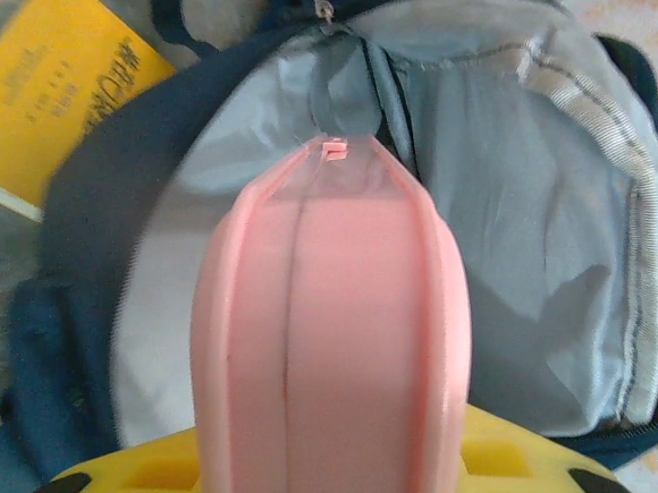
**Question:** What is the depth value of the surface at <69, 102>?
**Answer:** 255mm

**Question:** Estimate the camera's range to the yellow book at <66, 84>.
**Answer:** 255mm

**Question:** the depth at the surface at <194, 449>?
**Answer:** 70mm

**Question:** Between the surface at <6, 204> and the surface at <422, 415>, which is nearer the lens?
**Answer:** the surface at <422, 415>

